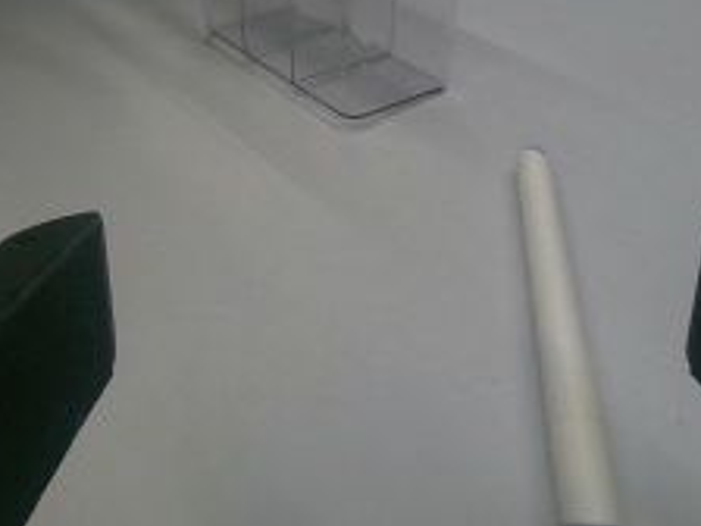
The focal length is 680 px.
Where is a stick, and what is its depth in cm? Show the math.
Pixel: (564, 355)
Edges: (535, 360), (588, 353)
Size in pixels = √((588 − 535)² + (360 − 353)²) = 53 px
Actual size ≈ 1.3 cm
Distance = focal length × actual size / size in pixels = 680 × 1.3 / 53 = 16.7 cm
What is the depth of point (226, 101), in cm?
30.8
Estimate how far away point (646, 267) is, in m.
0.214
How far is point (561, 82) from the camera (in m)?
0.314
